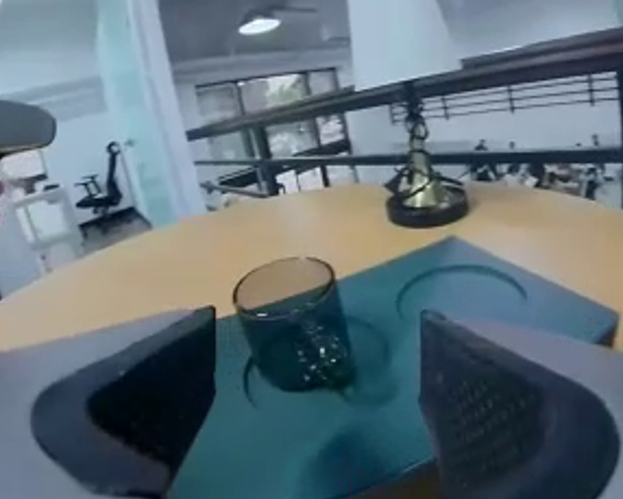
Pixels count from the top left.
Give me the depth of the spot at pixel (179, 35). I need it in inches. The depth of the spot at pixel (179, 35) is 148.2 in.
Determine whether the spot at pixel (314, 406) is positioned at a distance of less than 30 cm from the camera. yes
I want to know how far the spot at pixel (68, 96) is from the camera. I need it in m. The spot at pixel (68, 96) appears at a camera distance of 3.392 m.
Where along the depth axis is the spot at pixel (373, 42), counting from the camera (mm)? The distance from the camera to the spot at pixel (373, 42) is 357 mm.
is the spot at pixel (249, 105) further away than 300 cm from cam yes
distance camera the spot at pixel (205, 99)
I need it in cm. The depth of the spot at pixel (205, 99) is 487.1 cm.
